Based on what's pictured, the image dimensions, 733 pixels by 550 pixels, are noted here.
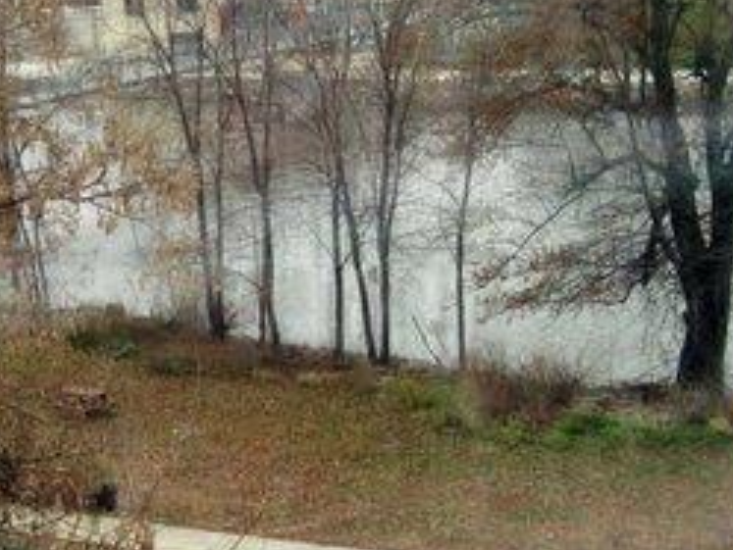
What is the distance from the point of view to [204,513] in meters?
18.2

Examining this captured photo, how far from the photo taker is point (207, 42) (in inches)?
1118

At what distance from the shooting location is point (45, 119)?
1276 cm

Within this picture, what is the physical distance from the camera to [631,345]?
25.7 m

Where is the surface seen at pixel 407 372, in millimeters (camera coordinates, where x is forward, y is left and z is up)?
(25341, -520, -1237)

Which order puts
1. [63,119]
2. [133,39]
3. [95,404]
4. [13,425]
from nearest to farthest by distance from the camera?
1. [13,425]
2. [63,119]
3. [95,404]
4. [133,39]

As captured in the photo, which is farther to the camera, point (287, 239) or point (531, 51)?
point (287, 239)

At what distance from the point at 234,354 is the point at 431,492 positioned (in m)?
8.83

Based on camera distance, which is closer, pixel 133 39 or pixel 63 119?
pixel 63 119

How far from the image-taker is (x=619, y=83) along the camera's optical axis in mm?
22243

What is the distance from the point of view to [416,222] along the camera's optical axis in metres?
29.6

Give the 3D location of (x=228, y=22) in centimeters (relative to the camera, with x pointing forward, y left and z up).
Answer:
(2795, 196, 359)

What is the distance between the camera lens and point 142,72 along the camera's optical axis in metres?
29.1

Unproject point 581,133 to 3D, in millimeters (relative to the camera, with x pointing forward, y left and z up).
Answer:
(23443, -2504, 1654)

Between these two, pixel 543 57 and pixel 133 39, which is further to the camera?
pixel 133 39

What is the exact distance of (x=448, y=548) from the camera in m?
16.2

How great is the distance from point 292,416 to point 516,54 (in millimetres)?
4839

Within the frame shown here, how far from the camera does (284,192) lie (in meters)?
29.7

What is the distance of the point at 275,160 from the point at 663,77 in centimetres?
815

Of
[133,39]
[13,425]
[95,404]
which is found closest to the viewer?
[13,425]

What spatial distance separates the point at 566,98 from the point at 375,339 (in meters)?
7.33

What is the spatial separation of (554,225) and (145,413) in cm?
568

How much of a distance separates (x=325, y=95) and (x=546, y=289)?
5.80 metres
